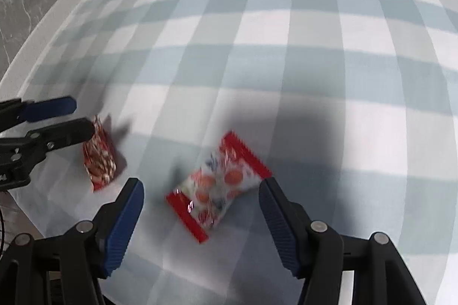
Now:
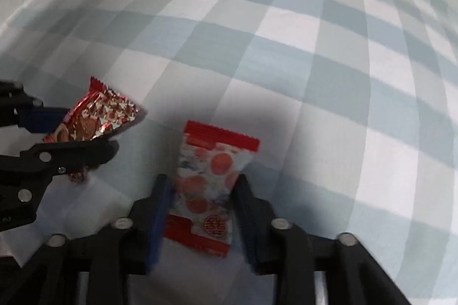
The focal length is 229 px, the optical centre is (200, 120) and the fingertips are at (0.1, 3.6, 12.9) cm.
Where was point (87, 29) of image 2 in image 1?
[99, 73]
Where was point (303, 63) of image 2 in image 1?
[278, 57]
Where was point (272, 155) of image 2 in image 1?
[260, 145]
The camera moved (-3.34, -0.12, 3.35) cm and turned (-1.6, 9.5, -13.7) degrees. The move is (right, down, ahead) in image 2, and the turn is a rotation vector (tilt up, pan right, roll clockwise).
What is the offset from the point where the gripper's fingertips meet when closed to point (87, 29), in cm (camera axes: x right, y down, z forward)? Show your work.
Match in image 1: (99, 73)
Lens distortion: too large to triangulate
Depth ~ 23.6 cm
Right of the camera ~ -13.7 cm
Down from the camera ~ -11.0 cm
From the fingertips = (right, down, depth) - fingertips = (-13.7, -11.0, 23.6) - (0.1, 3.6, 12.9) = (-13.8, -14.6, 10.7) cm
Would the fingertips close on that exact spot? no
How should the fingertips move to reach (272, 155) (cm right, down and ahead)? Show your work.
Match in image 1: (260, 145)
Lens distortion: small
Corrected for the turn = (260, 145) rotated by (1.6, -9.5, 13.7) degrees = (214, 147)
Shift in x = 214 - 272 = -58 px
Pixels from centre = 214 - 200 = 14 px
Depth = (focal length * move right - pixels from centre * move ahead) / shift = (229 * (-3.34) - 14 * 3.35) / (-58) = (-764.86 - 46.9) / (-58) = -811.76 / (-58) = 14.0 cm
Right of the camera ~ 4.6 cm
Down from the camera ~ 2.3 cm
From the fingertips = (right, down, depth) - fingertips = (4.6, 2.3, 14.0) - (0.1, 3.6, 12.9) = (4.5, -1.3, 1.1) cm
Would the fingertips close on that exact spot? maybe
